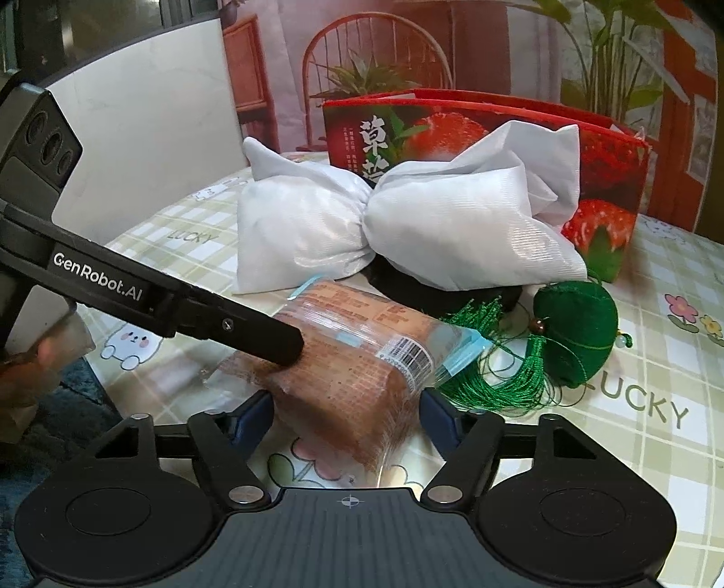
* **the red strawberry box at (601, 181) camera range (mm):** 190
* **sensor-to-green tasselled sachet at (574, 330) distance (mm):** 155
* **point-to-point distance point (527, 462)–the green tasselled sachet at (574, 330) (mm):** 78
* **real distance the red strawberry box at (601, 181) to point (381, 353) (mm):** 226
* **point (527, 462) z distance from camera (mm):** 127
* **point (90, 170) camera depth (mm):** 842
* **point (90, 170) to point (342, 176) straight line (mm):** 1136
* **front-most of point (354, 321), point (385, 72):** point (354, 321)
